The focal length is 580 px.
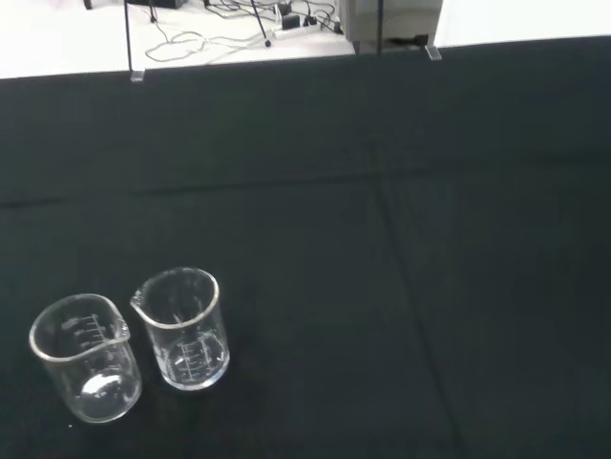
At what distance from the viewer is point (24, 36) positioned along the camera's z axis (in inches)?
101.27

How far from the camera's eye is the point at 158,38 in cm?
255.1

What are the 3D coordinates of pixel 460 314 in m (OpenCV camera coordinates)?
(0.152, 0.083, 0.583)

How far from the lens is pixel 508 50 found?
3.254 feet

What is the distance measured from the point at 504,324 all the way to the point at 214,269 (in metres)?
0.305

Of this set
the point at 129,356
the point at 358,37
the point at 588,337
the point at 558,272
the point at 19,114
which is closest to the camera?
the point at 129,356

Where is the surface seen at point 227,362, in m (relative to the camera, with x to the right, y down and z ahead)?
(-0.075, 0.123, 0.543)

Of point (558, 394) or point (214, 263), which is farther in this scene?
point (214, 263)

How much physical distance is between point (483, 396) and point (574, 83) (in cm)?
59.5

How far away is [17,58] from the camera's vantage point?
7.945 ft

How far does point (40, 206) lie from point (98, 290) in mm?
175

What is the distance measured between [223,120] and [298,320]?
0.390m

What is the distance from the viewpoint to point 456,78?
3.037ft

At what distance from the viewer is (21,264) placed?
0.649m

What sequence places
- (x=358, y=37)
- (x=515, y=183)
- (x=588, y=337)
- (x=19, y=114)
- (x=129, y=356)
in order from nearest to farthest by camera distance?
1. (x=129, y=356)
2. (x=588, y=337)
3. (x=515, y=183)
4. (x=19, y=114)
5. (x=358, y=37)

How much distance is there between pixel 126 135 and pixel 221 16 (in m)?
2.059

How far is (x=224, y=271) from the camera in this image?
63.3 cm

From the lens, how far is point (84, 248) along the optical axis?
0.664 meters

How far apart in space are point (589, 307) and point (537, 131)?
1.035 ft

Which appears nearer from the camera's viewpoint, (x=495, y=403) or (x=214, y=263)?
(x=495, y=403)

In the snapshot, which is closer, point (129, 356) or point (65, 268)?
point (129, 356)

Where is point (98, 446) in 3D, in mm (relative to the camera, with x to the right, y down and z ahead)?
(-174, 180, 491)

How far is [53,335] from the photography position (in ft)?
1.604
